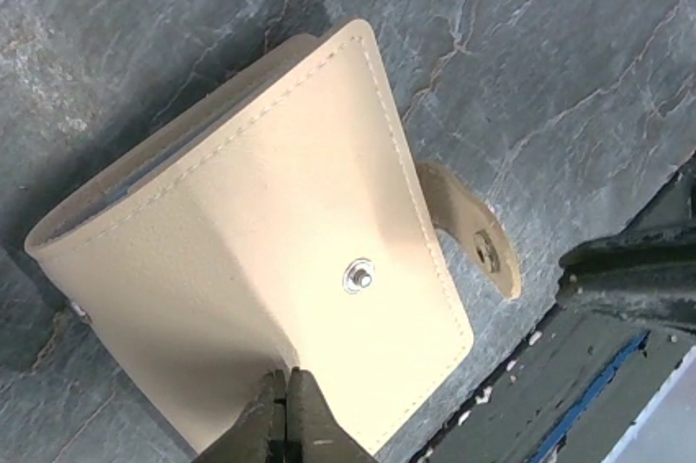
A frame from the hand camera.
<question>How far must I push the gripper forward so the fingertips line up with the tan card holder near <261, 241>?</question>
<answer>1.2 centimeters</answer>
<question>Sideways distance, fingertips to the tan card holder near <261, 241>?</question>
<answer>0.5 centimeters left</answer>
